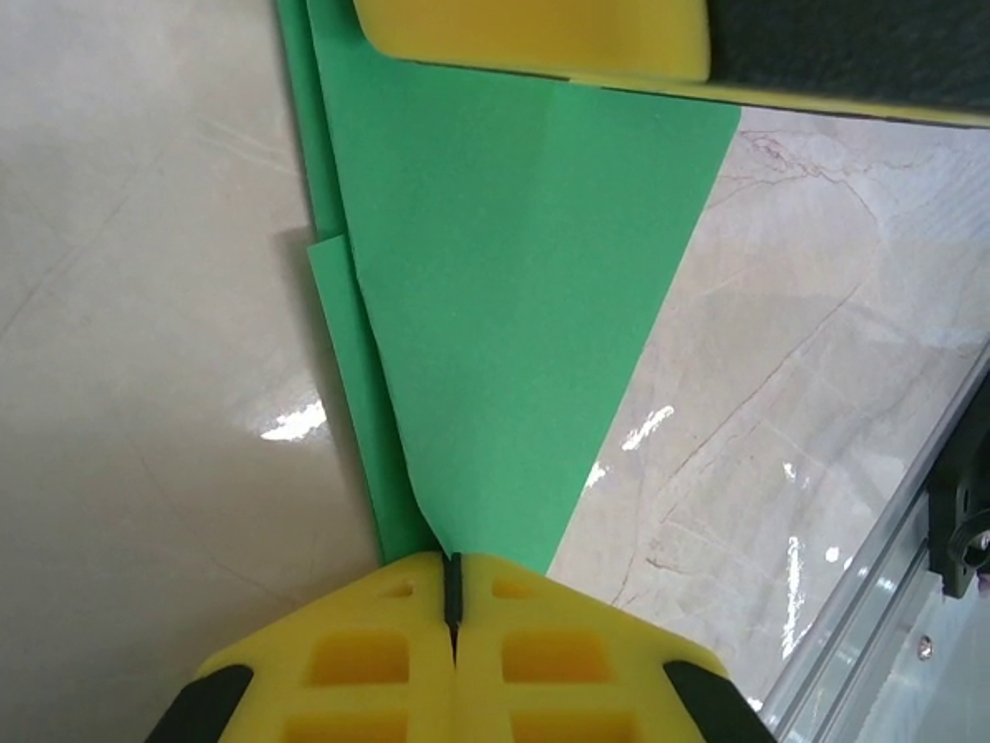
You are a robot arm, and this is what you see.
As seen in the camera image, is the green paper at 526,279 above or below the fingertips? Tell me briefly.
In the camera image, the green paper at 526,279 is above the fingertips.
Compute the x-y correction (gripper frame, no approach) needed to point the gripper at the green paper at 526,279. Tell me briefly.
Move 1.0 centimeters right and 3.9 centimeters up.
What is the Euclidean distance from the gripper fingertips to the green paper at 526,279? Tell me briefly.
Distance is 4.6 centimeters.
